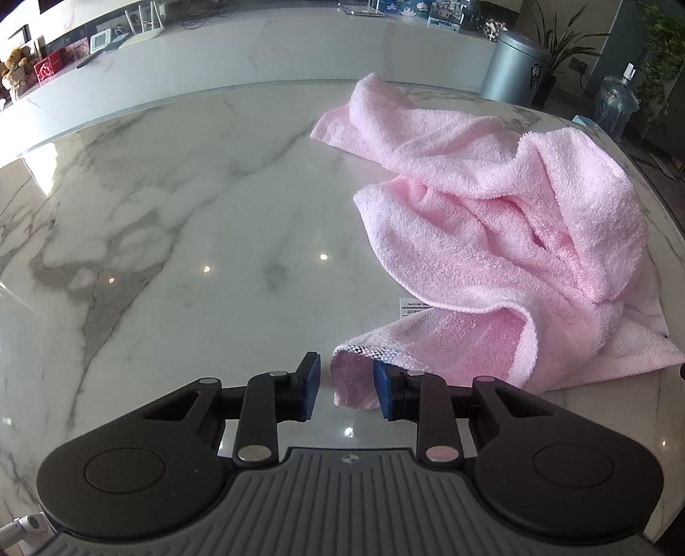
The towel seen at (491, 240) is how far from the camera?
=> roughly 192mm
Where along the depth axis is point (405, 407), counting from the camera?
=> roughly 100mm
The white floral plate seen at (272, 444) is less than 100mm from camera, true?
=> The camera can't see the white floral plate from here.
please estimate depth for point (439, 362)
=> roughly 144mm
